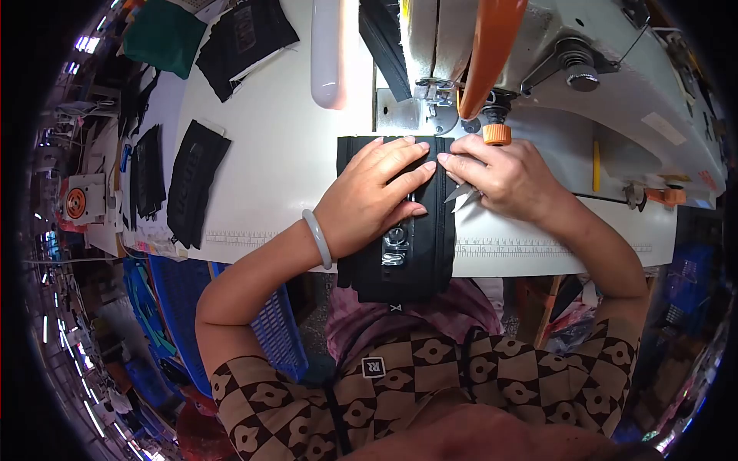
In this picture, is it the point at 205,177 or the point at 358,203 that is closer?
the point at 358,203

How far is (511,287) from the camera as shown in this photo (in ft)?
3.27

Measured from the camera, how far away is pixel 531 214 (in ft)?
0.68

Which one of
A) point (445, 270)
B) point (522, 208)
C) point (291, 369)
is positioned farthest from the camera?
point (291, 369)

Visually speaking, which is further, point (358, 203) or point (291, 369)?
point (291, 369)

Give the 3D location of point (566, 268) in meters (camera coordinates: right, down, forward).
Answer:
(0.248, 0.048, 0.243)

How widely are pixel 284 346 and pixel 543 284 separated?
84.3 cm

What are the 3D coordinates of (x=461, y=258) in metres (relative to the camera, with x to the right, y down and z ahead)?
(0.096, 0.031, 0.273)

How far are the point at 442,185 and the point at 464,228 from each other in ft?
0.19

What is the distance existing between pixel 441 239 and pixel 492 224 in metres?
0.07

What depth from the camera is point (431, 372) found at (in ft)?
0.82

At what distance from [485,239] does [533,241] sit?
0.233 ft

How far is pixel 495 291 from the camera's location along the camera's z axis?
472 millimetres

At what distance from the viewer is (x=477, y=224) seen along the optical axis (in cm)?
26.6

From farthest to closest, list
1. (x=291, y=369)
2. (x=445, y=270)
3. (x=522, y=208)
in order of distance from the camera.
1. (x=291, y=369)
2. (x=445, y=270)
3. (x=522, y=208)

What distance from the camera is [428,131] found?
25.3 cm

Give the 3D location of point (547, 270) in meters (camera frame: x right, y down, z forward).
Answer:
(0.217, 0.049, 0.251)

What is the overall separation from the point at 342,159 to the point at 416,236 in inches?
4.96

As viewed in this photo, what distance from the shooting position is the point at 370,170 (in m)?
0.23

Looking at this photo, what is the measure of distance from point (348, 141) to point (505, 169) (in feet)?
0.58

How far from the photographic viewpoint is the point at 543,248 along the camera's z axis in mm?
259

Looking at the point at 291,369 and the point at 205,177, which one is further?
the point at 291,369

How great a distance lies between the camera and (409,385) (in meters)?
0.24
